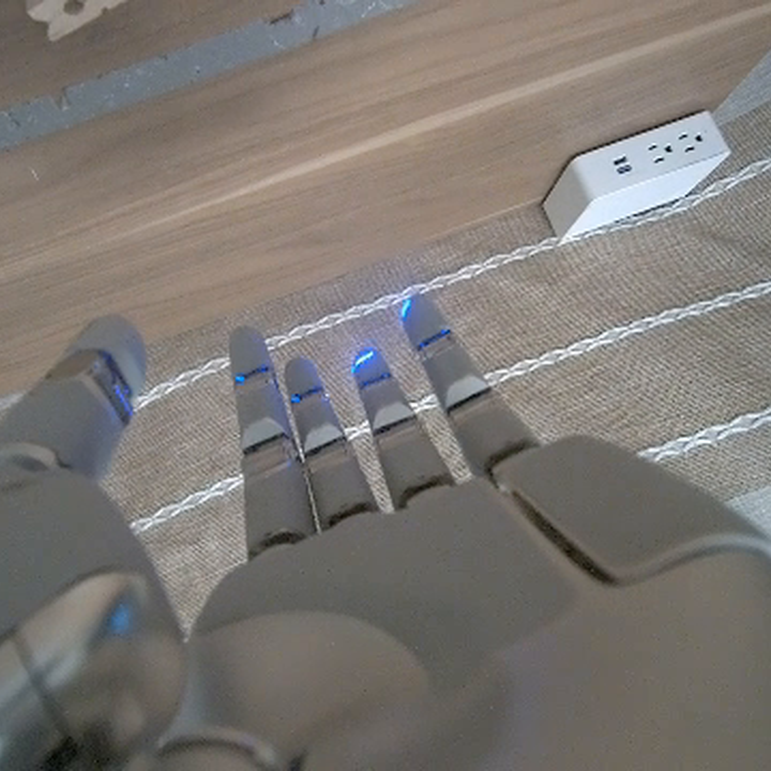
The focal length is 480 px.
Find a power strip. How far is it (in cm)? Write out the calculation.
Location: (635, 174)
Edge pixels: (622, 139), (646, 208)
Size in pixels = √((646 − 622)² + (208 − 139)²) = 73 px
Real size ≈ 7.2 cm
Distance from the camera = focal length × real size ÷ size in pixels = 480 × 7.2 ÷ 73 = 47.3 cm
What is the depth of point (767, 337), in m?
0.48
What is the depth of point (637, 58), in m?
0.37
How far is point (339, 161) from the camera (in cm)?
35.2
